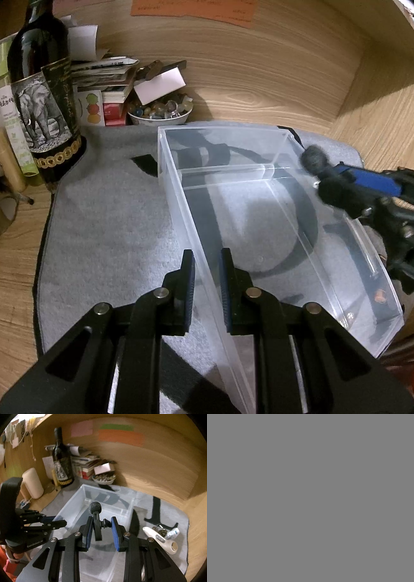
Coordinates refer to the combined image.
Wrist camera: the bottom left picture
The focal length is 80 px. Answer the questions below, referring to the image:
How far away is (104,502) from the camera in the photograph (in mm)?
266

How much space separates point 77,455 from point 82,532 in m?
0.325

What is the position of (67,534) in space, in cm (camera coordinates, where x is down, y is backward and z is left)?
(10.2, -20.3, 10.1)

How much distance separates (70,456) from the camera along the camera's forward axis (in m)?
0.271

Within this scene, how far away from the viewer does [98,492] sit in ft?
0.793

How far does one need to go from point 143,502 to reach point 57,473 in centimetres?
36.5

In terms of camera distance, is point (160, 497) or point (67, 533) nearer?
point (67, 533)

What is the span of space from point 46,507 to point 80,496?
167 millimetres

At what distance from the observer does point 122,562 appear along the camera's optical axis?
15.1 cm

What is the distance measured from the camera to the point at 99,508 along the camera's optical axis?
0.129 meters

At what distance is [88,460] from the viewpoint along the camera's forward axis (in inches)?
11.43

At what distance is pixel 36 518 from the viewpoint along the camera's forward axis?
13.1 cm

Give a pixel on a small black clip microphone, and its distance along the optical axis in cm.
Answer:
(96, 518), 11.8 cm

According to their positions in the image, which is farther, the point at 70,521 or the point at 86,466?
the point at 86,466

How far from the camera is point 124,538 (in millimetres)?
73

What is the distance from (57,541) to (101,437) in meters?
0.405

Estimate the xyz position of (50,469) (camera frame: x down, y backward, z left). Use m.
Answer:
(-0.166, -0.352, 0.282)
